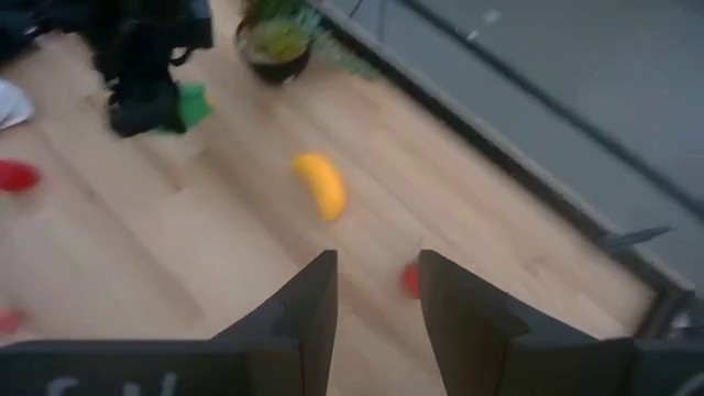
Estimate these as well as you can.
Q: Tell me the distance from the camera to the small red toy tomato at [18, 174]. I need it in millimetres.
A: 416
Q: the yellow banana, width
I need it in millimetres.
A: 39
Q: Measure longest side of the yellow banana. I need it in millimetres.
A: 84
Q: What's the length of the vector from the yellow banana at [314, 166] to the small red toy tomato at [18, 174]? I need it in millimetres.
A: 348
